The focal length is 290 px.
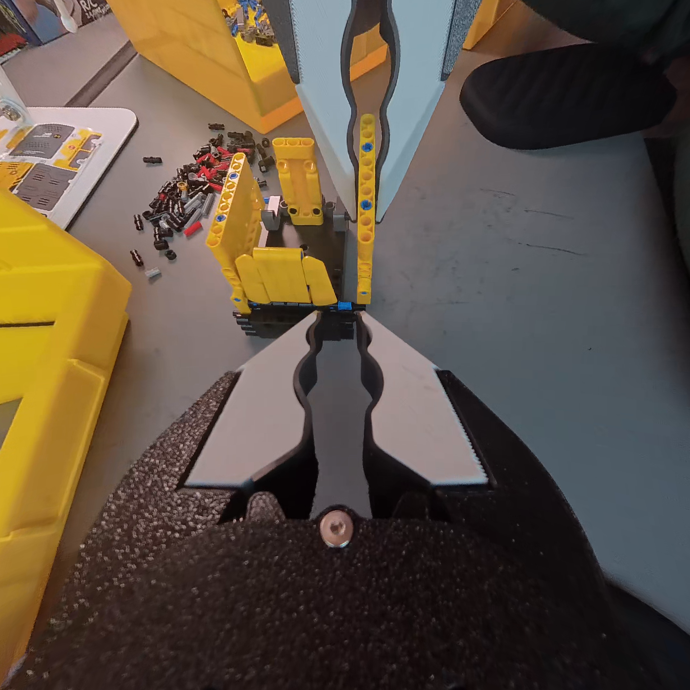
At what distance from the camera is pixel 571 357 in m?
0.186

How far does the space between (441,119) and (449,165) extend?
0.069 m

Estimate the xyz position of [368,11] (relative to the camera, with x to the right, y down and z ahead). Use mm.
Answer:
(13, -178, 155)

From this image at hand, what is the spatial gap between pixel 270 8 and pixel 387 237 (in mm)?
145

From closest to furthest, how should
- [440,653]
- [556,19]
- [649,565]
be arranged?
1. [440,653]
2. [649,565]
3. [556,19]

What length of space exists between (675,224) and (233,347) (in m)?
0.349

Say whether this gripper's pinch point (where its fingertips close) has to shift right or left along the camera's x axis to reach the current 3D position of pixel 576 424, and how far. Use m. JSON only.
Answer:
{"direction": "right", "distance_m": 0.136}

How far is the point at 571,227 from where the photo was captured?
9.04 inches

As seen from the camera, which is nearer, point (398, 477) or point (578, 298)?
point (398, 477)

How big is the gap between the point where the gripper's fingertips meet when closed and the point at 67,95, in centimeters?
47.8

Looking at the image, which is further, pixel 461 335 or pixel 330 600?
pixel 461 335

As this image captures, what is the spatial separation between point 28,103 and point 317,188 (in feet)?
1.436

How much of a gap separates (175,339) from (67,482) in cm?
9.7

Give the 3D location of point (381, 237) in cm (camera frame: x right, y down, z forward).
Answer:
(2.9, -8.8, 23.5)

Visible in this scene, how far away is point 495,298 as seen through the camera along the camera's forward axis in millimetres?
207

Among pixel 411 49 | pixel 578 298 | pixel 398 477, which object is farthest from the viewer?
pixel 578 298

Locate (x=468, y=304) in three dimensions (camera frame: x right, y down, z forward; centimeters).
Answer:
(8.8, -2.9, 20.6)

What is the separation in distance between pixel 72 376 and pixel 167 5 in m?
0.324

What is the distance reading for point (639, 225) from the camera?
22.6cm

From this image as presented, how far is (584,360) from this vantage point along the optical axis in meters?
0.185

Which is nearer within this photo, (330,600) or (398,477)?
(330,600)

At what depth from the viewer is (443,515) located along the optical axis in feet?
0.202

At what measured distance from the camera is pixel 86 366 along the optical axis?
153mm

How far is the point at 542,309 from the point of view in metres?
0.202

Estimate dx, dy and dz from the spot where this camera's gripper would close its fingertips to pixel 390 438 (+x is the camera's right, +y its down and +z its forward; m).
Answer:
(0.011, 0.038, -0.079)

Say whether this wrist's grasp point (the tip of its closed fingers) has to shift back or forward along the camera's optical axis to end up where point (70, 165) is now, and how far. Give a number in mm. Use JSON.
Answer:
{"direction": "forward", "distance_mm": 128}

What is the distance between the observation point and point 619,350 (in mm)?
186
